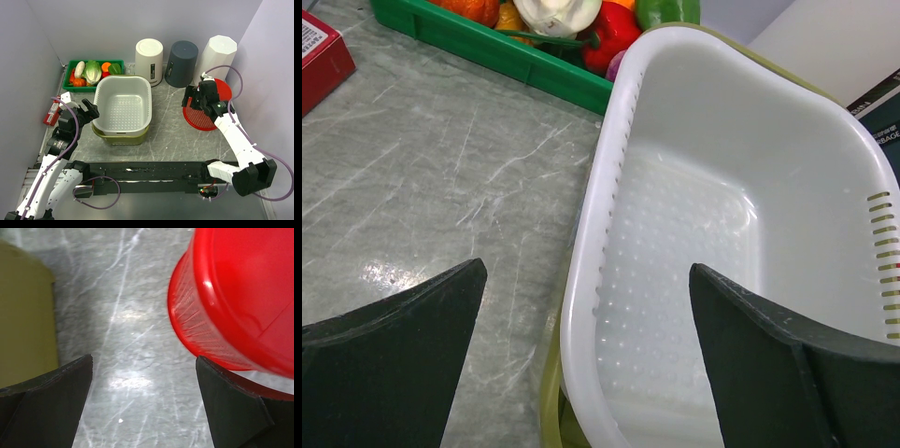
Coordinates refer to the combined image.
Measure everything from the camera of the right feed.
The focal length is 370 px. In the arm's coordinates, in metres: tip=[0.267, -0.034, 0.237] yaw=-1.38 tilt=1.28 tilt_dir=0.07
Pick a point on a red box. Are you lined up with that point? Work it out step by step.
Red box: at (321, 52)
Where the gripper would land if lowered straight down: (505, 325)
Error right in the picture ≈ -0.192 m
Error up in the picture ≈ 0.223 m
Picture right, in the arm's axes = (cos(yaw), sin(yaw)) = (cos(-1.38), sin(-1.38)) = (0.190, -0.982)
Picture up, in the arm's axes = (-sin(yaw), cos(yaw)) = (0.982, 0.190)
Move = error right · picture right + error up · picture up = -0.192 · (0.190, -0.982) + 0.223 · (0.982, 0.190) = (0.183, 0.231) m
Goal = tip + move = (0.267, -0.034) + (0.183, 0.231) = (0.450, 0.197) m
Length of the move = √(0.183² + 0.231²) = 0.295 m
Lined up (within 0.02 m)? 0.295 ≥ 0.02, so no
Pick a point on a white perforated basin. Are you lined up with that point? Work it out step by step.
White perforated basin: at (722, 186)
Where the gripper would land if lowered straight down: (505, 325)
Error right in the picture ≈ 0.238 m
Error up in the picture ≈ 0.173 m
Picture right, in the arm's axes = (cos(yaw), sin(yaw)) = (cos(-1.38), sin(-1.38)) = (0.190, -0.982)
Picture up, in the arm's axes = (-sin(yaw), cos(yaw)) = (0.982, 0.190)
Move = error right · picture right + error up · picture up = 0.238 · (0.190, -0.982) + 0.173 · (0.982, 0.190) = (0.215, -0.201) m
Goal = tip + move = (0.267, -0.034) + (0.215, -0.201) = (0.482, -0.235) m
Length of the move = √(0.215² + (-0.201)²) = 0.294 m
Lined up (within 0.02 m)? 0.294 ≥ 0.02, so no
